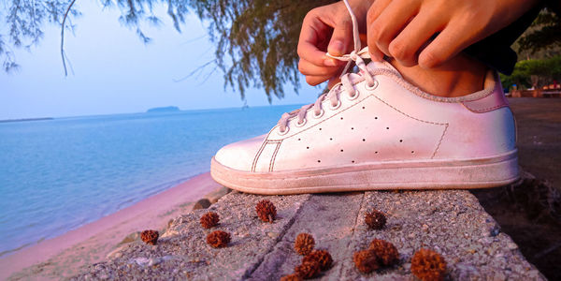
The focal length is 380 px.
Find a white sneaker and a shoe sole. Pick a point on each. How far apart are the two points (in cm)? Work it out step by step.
White sneaker: at (379, 140), depth ≈ 34.1 cm
Shoe sole: at (376, 175), depth ≈ 34.4 cm
Difference across the image ≈ 3.2 cm
Depth difference = 34.4 − 34.1 = 0.3 cm
Distance = √(difference across the image² + depth difference²) = √(3.2² + 0.3²) = 3.2 cm
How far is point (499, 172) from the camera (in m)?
0.32
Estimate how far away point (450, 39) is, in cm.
25.5
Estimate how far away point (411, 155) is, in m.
0.34
